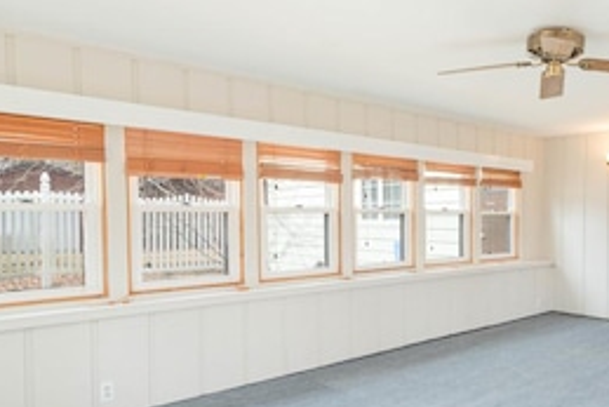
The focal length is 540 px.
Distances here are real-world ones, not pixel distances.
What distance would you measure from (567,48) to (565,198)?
431cm

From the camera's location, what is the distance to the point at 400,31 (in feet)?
10.9

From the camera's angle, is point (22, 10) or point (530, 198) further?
point (530, 198)

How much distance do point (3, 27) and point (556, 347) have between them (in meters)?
5.07

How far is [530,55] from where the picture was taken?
11.1 ft

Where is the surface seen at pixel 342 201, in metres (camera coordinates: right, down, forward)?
(0.43, -0.01, 5.17)

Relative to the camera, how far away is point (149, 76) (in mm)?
4300

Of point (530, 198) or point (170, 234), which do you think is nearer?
point (170, 234)

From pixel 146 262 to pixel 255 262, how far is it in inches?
31.4

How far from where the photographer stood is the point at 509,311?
6373 mm

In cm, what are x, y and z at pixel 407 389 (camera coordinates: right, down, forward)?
(84, 146, 410)

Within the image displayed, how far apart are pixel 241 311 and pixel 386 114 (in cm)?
244

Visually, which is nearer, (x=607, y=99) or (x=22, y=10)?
(x=22, y=10)

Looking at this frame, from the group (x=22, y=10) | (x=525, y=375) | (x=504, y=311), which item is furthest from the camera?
(x=504, y=311)

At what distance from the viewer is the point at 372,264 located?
5501 mm

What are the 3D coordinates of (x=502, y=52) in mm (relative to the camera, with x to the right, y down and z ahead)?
(1378, -1028, 3542)

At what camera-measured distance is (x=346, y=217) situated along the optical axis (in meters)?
5.20

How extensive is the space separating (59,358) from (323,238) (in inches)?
89.1

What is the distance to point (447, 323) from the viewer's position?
5.83 meters

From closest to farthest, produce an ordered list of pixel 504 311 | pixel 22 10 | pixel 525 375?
pixel 22 10 < pixel 525 375 < pixel 504 311

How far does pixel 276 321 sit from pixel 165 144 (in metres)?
1.63

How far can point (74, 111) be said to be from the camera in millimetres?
3933

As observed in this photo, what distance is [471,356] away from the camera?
490 cm
